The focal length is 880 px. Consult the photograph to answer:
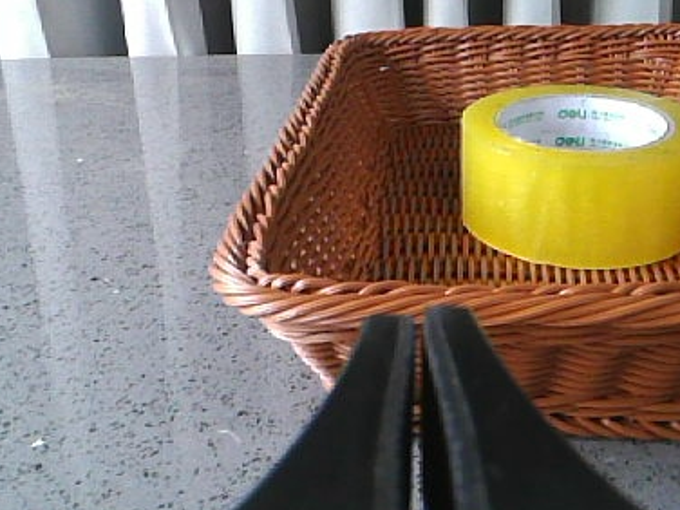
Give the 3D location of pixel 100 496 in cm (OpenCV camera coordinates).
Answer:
(-7.4, 7.4, 30.1)

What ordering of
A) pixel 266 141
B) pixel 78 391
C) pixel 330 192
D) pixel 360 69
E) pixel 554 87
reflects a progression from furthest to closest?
pixel 266 141, pixel 360 69, pixel 554 87, pixel 330 192, pixel 78 391

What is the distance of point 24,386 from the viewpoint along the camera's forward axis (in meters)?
0.357

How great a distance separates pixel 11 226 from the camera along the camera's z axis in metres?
0.485

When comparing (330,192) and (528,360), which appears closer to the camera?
(528,360)

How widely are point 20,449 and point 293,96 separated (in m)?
0.382

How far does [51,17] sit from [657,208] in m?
0.593

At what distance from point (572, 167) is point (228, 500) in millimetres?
177

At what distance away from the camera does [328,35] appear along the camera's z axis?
794 millimetres

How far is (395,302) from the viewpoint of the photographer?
0.263m

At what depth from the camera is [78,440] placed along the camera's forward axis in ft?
1.068

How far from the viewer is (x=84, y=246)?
45.7 centimetres

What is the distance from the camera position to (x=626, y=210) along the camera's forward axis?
1.168ft

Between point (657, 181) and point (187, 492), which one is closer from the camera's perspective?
point (187, 492)

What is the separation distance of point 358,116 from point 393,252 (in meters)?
0.107

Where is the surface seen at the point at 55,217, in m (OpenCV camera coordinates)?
(-0.149, -0.021, 0.490)

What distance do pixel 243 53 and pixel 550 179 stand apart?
1.566 ft

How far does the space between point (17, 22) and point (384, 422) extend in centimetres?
78.0

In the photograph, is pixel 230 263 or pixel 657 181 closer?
pixel 230 263

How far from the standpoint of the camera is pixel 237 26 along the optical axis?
2.532 feet

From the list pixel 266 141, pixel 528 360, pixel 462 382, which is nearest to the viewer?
pixel 462 382

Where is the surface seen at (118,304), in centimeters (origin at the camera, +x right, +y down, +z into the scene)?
(-9.5, 2.0, 40.4)

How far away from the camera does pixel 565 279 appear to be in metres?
0.373
